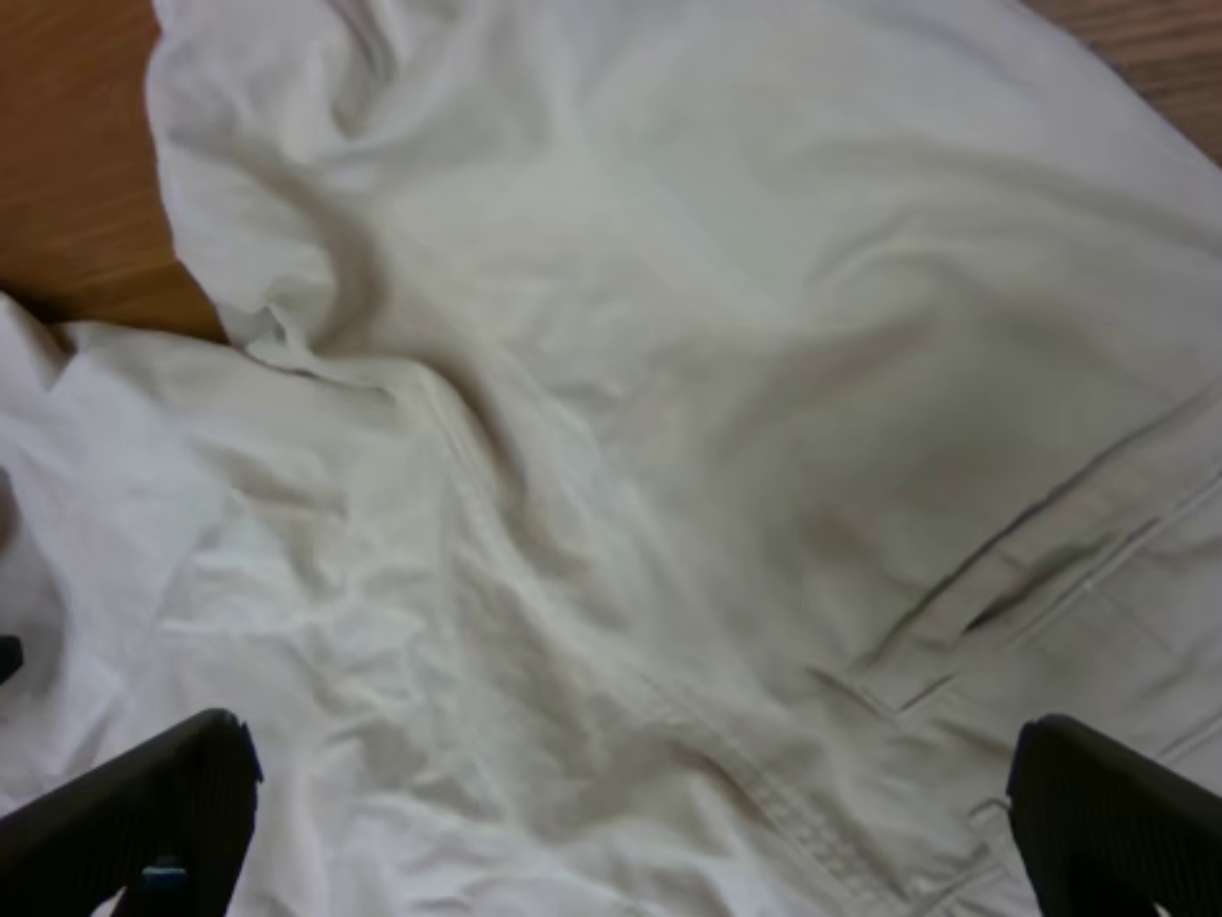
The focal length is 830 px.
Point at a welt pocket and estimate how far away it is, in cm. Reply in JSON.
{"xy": [1167, 467], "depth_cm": 23.8}
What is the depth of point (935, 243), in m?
0.250
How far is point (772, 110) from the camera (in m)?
0.260
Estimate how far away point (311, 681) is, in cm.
35.0
